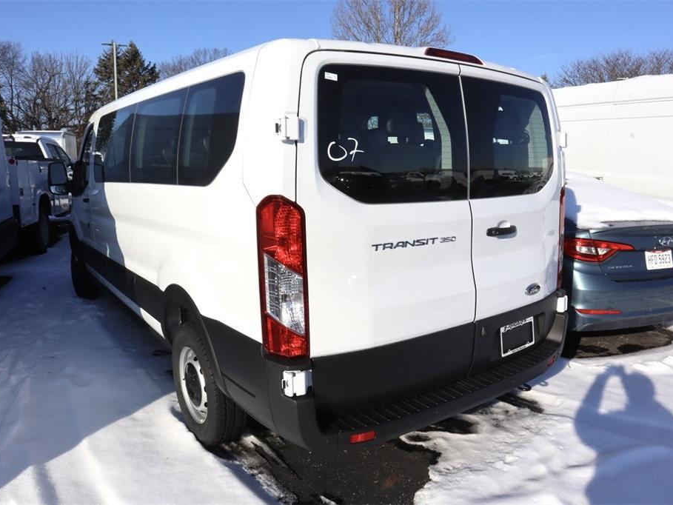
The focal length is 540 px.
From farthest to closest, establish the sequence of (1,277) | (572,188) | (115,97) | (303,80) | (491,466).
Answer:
(115,97) > (1,277) > (572,188) > (491,466) > (303,80)

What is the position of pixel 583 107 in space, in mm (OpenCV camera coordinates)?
(3780, -2219, 8164)

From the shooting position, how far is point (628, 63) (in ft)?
95.2

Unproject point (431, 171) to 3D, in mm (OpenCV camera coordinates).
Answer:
(476, -407, 2685)

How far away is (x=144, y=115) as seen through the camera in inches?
154

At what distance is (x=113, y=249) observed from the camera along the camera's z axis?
15.2ft

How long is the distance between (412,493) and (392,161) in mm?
1698

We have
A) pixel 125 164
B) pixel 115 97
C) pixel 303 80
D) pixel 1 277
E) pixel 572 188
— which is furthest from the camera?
pixel 115 97

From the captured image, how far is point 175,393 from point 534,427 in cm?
245

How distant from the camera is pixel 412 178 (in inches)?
102

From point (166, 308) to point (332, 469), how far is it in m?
1.43

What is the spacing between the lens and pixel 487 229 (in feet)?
9.39

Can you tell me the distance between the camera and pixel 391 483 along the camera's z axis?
2.87 m

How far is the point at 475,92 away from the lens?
290 centimetres

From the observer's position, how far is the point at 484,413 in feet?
11.8

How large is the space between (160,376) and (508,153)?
2.99m

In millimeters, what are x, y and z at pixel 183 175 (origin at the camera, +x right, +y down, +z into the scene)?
(-872, -438, 3079)

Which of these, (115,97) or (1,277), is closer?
(1,277)

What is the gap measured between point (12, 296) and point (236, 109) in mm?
5358

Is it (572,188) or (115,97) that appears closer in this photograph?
(572,188)

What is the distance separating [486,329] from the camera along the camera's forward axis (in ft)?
9.73

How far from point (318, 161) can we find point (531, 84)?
1.75 meters

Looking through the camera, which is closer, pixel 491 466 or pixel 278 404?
pixel 278 404
